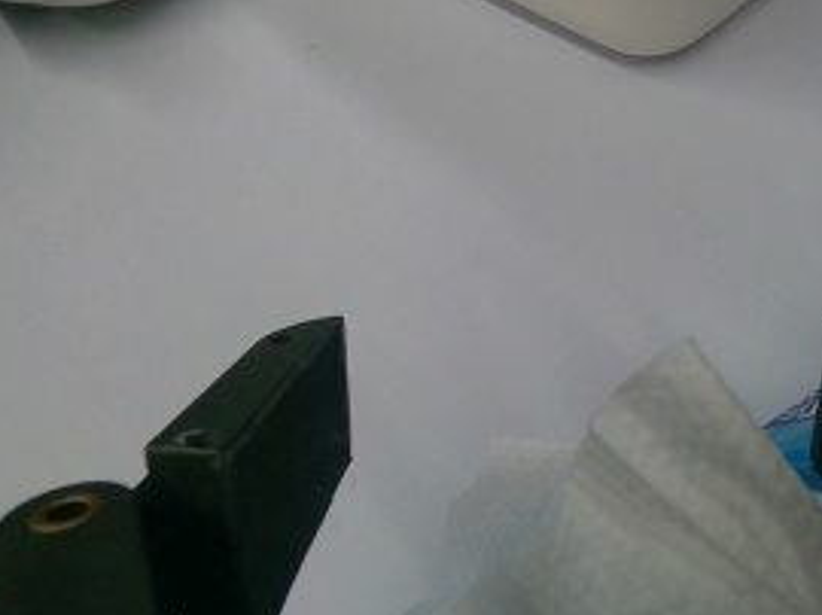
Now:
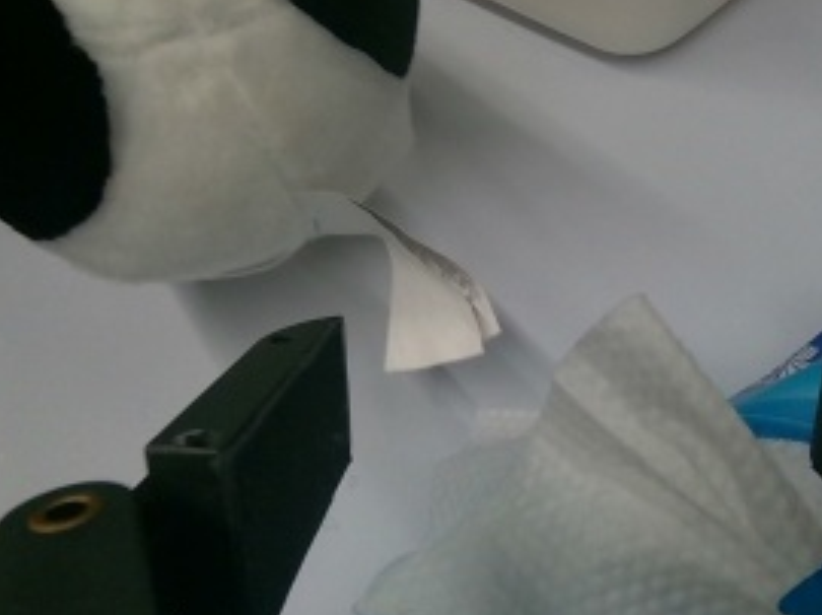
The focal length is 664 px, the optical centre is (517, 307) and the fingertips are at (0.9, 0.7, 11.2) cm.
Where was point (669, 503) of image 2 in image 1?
[719, 568]
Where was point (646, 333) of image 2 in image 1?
[697, 383]
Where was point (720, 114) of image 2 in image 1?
[737, 124]
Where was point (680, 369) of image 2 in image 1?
[735, 425]
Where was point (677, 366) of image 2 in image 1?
[732, 421]
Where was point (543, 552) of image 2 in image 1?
out of view
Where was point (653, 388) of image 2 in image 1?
[703, 442]
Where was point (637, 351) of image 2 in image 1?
[686, 402]
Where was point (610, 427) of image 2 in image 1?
[654, 482]
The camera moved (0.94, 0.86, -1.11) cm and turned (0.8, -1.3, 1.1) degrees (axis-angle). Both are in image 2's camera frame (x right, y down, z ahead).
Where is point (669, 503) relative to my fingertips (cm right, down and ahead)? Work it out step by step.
Match in image 1: (719, 568)
Lens distortion: small
With the camera's turn undone = (719, 568) rotated by (-0.8, 1.3, -1.1) degrees = (742, 577)
Disparity in y = 577 − 503 = 74 px
Pixels from centre = 577 − 307 = 270 px
Depth = (focal length × move down − pixels from centre × move ahead) / disparity = (664 × 0.86 − 270 × (-1.11)) / 74 = (571.04 − (-299.7)) / 74 = 870.74 / 74 = 11.8 cm
Right of the camera = (x − centre x) × depth / focal length = (669 − 517) × 11.8 / 664 = 2.7 cm
Down from the camera = (y − centre y) × depth / focal length = (503 − 307) × 11.8 / 664 = 3.5 cm
Offset = (right, down, depth) − fingertips = (2.7, 3.5, 11.8) − (0.9, 0.7, 11.2) = (1.8, 2.8, 0.6) cm
Would the fingertips close on that exact spot? no
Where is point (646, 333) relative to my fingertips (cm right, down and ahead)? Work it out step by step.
Match in image 1: (697, 383)
Lens distortion: small
With the camera's turn undone = (697, 383) rotated by (-0.8, 1.3, -1.1) degrees = (715, 389)
Disparity in x = 715 − 646 = 69 px
Pixels from centre = 715 − 517 = 198 px
Depth = (focal length × move right − pixels from centre × move ahead) / disparity = (664 × 0.94 − 198 × (-1.11)) / 69 = (624.16 − (-219.78)) / 69 = 843.94 / 69 = 12.2 cm
Right of the camera = (x − centre x) × depth / focal length = (646 − 517) × 12.2 / 664 = 2.4 cm
Down from the camera = (y − centre y) × depth / focal length = (333 − 307) × 12.2 / 664 = 0.5 cm
Offset = (right, down, depth) − fingertips = (2.4, 0.5, 12.2) − (0.9, 0.7, 11.2) = (1.5, -0.2, 1.0) cm
Would the fingertips close on that exact spot? maybe
